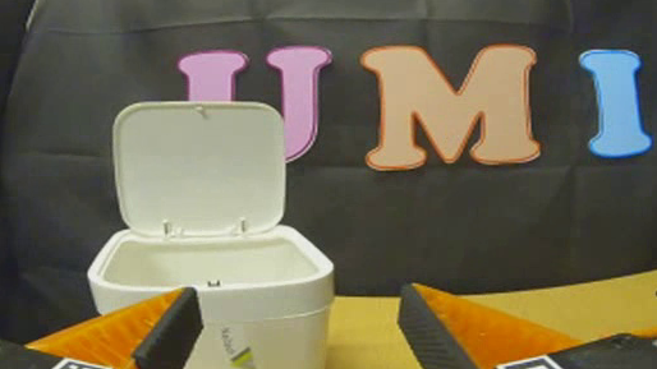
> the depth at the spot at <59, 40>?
Approximately 76 centimeters.
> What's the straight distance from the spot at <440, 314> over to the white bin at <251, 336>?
Around 23 centimeters, point to point.
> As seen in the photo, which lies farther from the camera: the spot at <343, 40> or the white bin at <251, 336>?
I think the spot at <343, 40>.
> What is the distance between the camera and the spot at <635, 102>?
Close to 63 centimeters.
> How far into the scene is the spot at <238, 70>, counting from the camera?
Depth: 76 centimeters.
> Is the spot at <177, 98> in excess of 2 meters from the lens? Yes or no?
no
